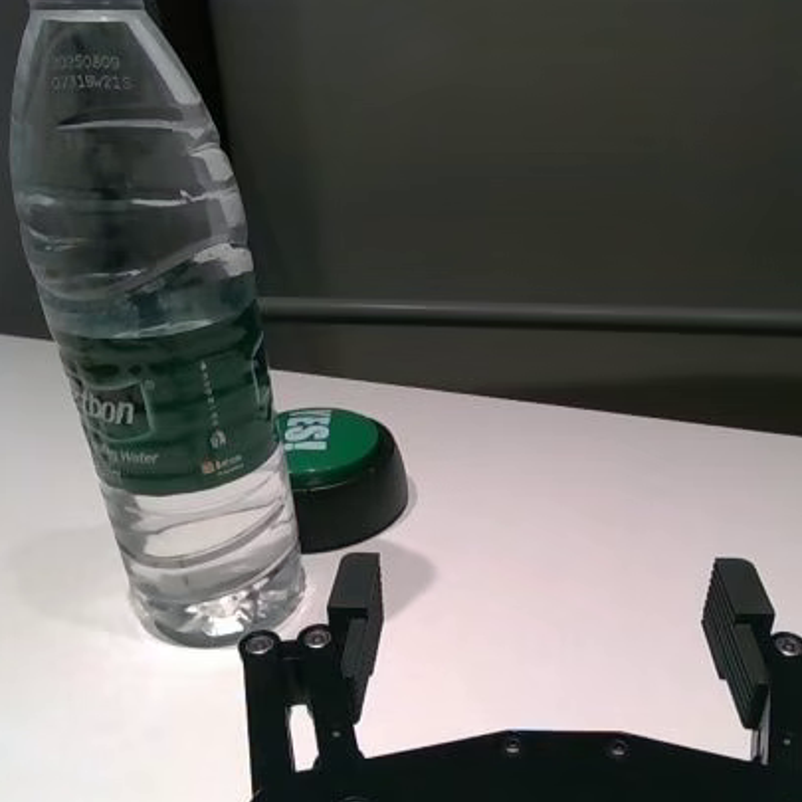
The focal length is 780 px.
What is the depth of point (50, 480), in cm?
39.5
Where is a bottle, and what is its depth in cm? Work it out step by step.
Location: (125, 191)
Opposite edges: (54, 335), (254, 295)
Apparent size = sqrt((254 - 54)**2 + (335 - 295)**2) = 204 px
Real size ~ 5.8 cm
Depth = focal length * real size / apparent size = 780 * 5.8 / 204 = 22.2 cm
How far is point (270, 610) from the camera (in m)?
0.291
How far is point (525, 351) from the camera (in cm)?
97.1
